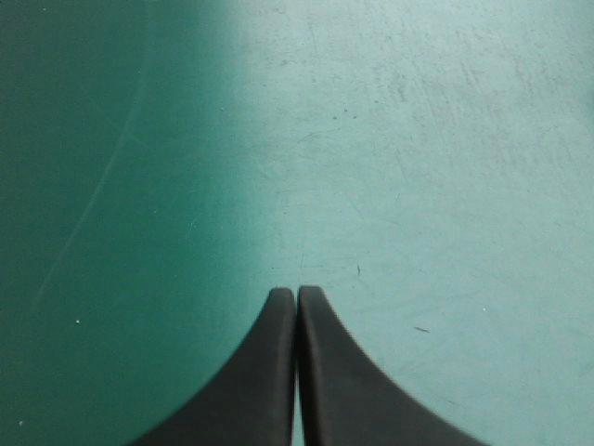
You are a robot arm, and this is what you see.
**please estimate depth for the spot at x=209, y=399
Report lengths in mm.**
70

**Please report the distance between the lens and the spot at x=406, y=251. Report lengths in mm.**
326

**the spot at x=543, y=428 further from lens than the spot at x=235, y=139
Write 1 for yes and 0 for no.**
0

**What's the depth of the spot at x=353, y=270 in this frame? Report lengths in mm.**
312

